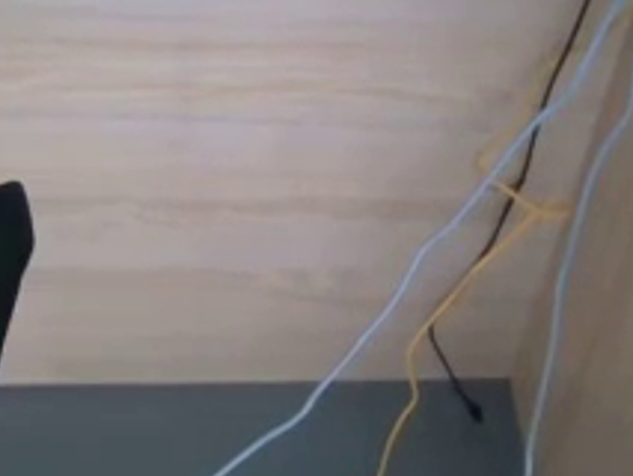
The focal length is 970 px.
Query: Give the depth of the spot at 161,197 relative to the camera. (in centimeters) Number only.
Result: 103.5
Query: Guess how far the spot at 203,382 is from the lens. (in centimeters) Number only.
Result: 125.2
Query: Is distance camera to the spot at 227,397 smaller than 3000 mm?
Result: yep
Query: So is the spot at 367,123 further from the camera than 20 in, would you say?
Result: yep
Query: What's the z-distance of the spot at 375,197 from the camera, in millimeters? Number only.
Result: 1045
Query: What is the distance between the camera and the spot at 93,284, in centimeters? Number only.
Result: 112.3
